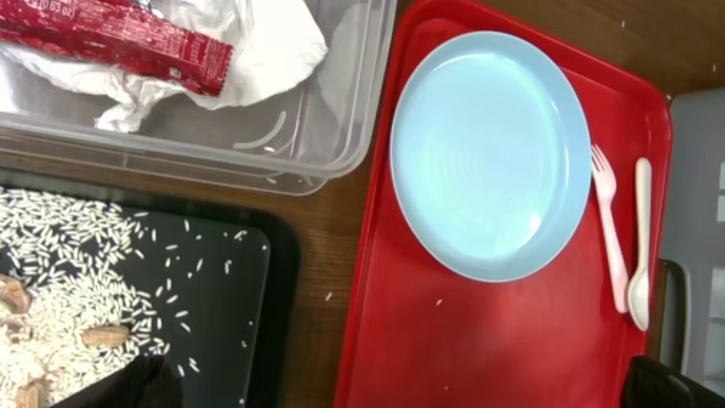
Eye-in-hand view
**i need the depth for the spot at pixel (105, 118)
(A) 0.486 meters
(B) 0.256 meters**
B

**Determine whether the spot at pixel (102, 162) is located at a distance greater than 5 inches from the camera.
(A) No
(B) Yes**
B

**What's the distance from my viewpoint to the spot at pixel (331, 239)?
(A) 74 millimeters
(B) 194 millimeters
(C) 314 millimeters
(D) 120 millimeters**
C

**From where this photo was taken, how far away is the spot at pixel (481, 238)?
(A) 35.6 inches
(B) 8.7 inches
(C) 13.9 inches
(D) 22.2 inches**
C

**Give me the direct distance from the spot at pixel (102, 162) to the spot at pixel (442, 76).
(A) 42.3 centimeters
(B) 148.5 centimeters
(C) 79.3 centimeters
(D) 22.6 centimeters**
D

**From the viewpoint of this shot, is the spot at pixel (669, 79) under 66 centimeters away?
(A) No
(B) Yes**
B

